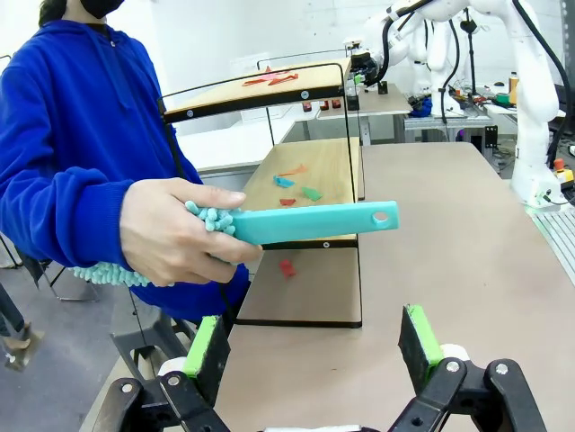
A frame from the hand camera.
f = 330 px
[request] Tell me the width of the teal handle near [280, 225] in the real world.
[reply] About 0.025 metres
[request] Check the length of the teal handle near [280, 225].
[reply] About 0.128 metres
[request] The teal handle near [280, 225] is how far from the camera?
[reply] About 0.255 metres
